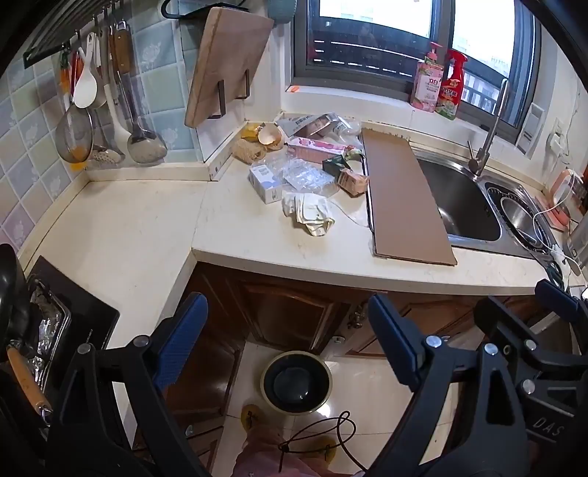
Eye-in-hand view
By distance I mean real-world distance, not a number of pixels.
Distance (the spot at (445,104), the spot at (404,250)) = 68.2 centimeters
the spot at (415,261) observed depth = 34.1 centimeters
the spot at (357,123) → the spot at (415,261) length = 49.4 centimeters
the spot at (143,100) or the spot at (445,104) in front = The spot at (143,100)
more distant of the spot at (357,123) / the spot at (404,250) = The spot at (357,123)
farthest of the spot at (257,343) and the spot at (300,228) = The spot at (257,343)
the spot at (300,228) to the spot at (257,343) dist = 75.4 centimeters
